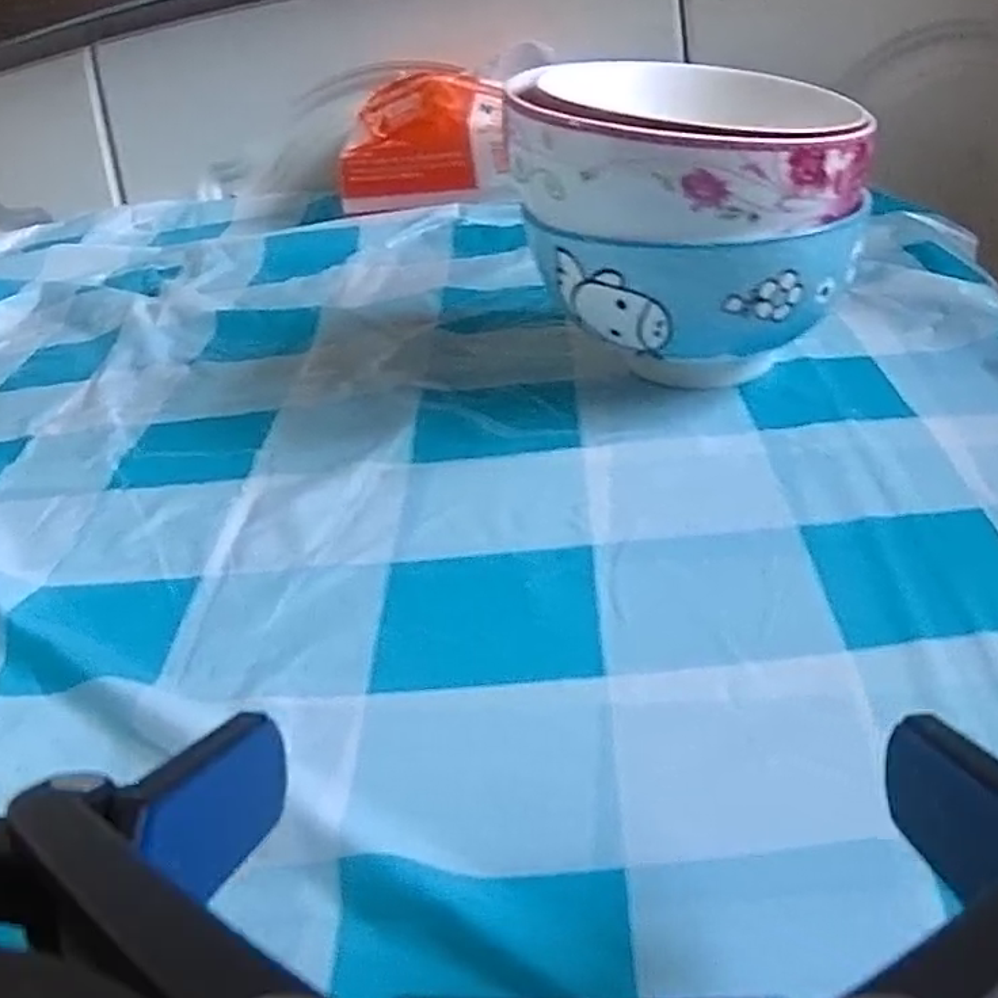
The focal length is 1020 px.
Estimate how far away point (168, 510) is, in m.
0.293
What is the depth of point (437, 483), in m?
0.294
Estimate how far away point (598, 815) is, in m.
0.183
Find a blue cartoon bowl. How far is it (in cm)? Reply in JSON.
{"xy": [689, 312], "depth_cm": 29.3}
